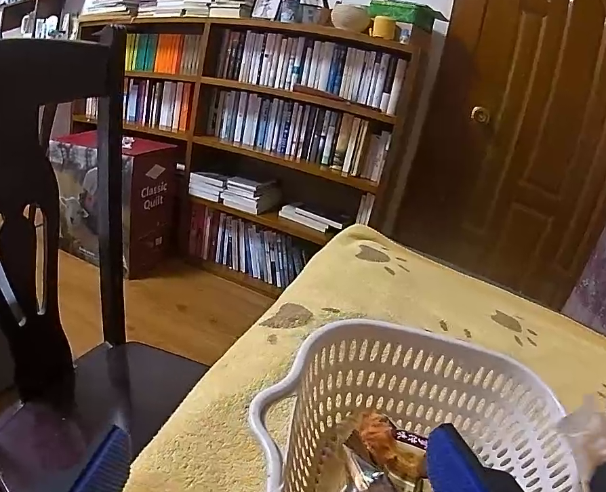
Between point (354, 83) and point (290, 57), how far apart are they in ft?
0.888

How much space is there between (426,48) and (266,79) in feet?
2.020

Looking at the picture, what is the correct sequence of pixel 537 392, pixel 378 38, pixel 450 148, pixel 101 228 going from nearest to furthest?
pixel 537 392, pixel 101 228, pixel 378 38, pixel 450 148

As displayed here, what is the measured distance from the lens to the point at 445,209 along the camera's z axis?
162.3 cm

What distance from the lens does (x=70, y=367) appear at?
0.594 metres

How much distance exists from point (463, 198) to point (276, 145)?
2.506 ft

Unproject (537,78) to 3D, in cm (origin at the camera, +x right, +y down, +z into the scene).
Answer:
(88.5, -67.2, 132.4)

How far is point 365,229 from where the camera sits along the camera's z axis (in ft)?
1.683

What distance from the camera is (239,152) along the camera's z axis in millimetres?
1660

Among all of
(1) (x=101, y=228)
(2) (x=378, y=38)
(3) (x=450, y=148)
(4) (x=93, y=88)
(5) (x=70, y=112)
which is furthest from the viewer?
(5) (x=70, y=112)

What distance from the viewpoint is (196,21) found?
1494 millimetres

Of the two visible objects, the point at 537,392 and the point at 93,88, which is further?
the point at 93,88

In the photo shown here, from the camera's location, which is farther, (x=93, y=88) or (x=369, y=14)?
(x=369, y=14)

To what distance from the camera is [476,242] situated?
5.259 ft

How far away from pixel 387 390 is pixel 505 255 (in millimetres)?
1539

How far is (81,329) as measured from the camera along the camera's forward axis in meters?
1.324

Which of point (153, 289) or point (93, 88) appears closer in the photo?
point (93, 88)

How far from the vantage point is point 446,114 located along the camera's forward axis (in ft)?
4.944

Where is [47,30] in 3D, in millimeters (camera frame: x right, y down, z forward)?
(-1476, -1390, 1932)

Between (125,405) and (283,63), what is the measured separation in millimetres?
1357

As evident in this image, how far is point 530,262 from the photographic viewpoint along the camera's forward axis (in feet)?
5.022

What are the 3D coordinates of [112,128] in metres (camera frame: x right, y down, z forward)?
(-0.283, -0.189, 0.572)

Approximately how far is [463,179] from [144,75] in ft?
4.752
